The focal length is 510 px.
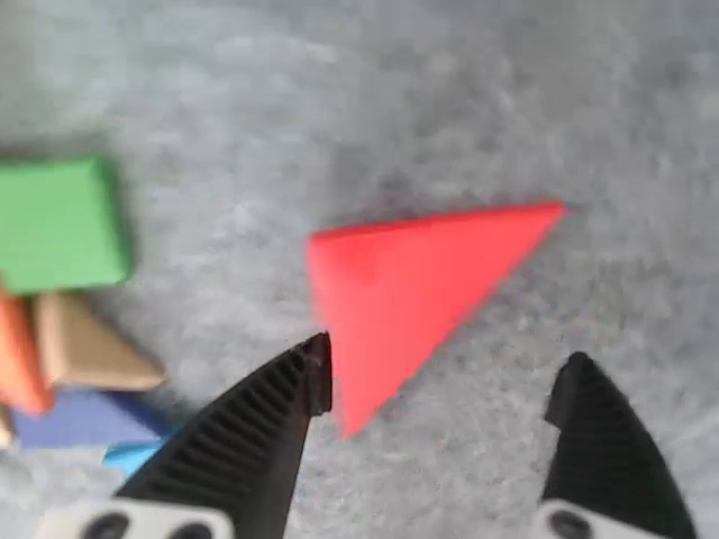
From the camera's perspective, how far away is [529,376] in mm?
159

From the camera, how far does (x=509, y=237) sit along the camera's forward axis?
134 millimetres

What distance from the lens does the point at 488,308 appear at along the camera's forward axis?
0.492 ft

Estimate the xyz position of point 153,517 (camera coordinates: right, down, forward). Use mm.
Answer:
(-28, 35, 72)

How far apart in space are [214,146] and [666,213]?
121 mm

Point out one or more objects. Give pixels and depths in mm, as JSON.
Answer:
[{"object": "red triangle", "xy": [416, 275], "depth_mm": 141}, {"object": "green square", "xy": [56, 222], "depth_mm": 138}]

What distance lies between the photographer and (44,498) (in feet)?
0.658

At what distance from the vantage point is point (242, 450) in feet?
0.293

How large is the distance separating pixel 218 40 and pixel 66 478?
0.171 meters

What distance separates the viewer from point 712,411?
159 mm

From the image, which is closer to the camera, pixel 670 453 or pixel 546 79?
pixel 546 79

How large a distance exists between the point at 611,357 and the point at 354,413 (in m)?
0.080

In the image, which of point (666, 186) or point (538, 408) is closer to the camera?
point (666, 186)

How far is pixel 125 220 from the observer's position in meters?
0.147

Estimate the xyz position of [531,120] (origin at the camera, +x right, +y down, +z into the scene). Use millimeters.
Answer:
(44, -36, 127)

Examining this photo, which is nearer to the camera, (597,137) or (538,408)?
(597,137)

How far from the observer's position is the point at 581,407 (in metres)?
0.099

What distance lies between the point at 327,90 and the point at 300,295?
0.196 feet
